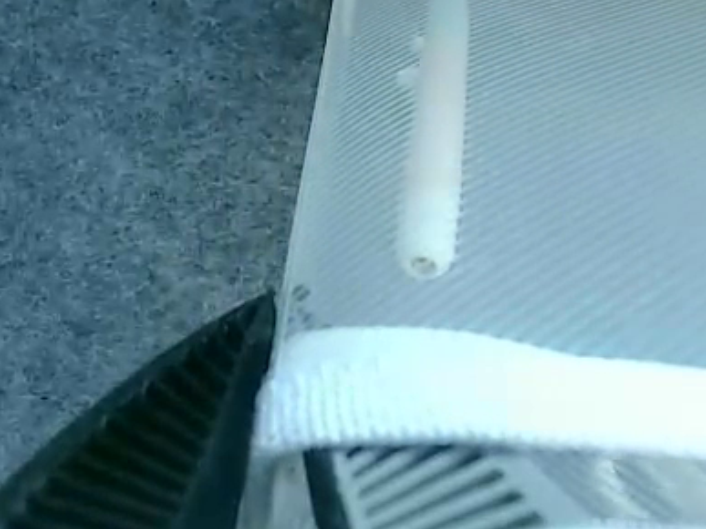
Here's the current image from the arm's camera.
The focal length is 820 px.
Give me the depth of the pouch located at 595,108. (in mm)
Answer: 256 millimetres
Compute the depth of pixel 30,53 in camera coordinates. (in mm)
Answer: 274 millimetres
distance from camera to pixel 62,518 (mm)?
Answer: 89 millimetres
Order pixel 216,205 and pixel 478,486 by distance to the camera: which is closest?
Answer: Pixel 478,486
What's the difference between how far the thin white stick located at 435,124 is and how far pixel 433,489 is from the camera (mm)?
Answer: 140 millimetres
How far is pixel 30,53 located from the thin white stick located at 435,124 (mm)?
Answer: 143 millimetres
